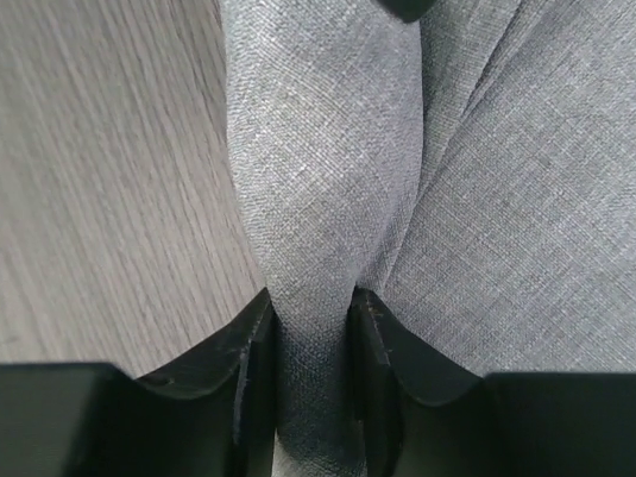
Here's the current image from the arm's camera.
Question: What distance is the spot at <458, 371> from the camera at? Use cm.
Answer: Roughly 8.1 cm.

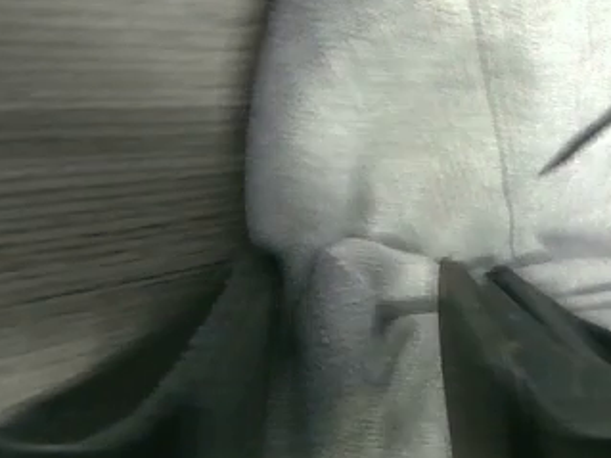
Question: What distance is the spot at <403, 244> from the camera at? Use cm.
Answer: Roughly 17.2 cm.

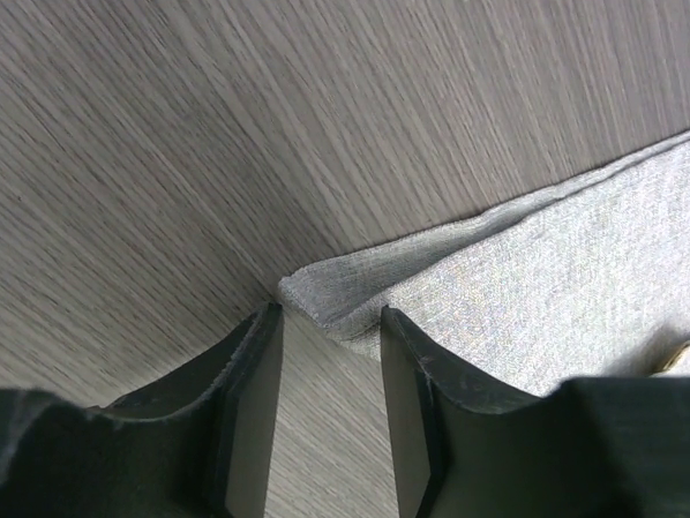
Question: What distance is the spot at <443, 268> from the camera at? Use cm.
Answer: Roughly 18.3 cm.

